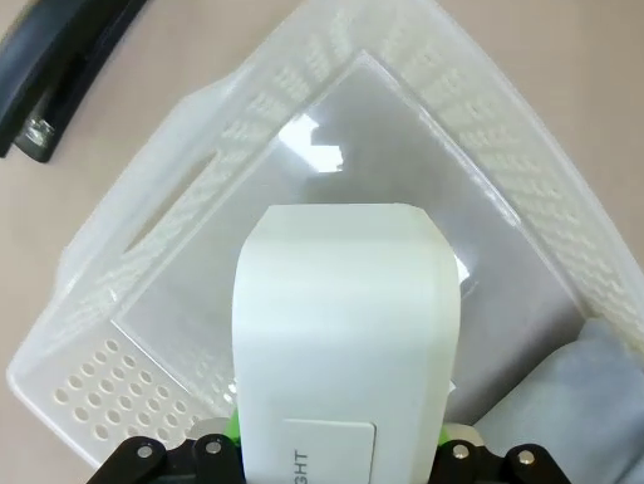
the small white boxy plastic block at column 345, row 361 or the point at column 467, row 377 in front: small white boxy plastic block at column 345, row 361
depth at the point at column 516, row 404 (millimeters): 198
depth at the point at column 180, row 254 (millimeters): 227
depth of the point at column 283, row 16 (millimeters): 193
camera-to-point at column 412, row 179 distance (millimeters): 199
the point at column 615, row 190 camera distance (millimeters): 184
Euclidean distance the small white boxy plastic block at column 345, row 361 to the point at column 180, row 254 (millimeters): 166
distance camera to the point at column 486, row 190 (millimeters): 194
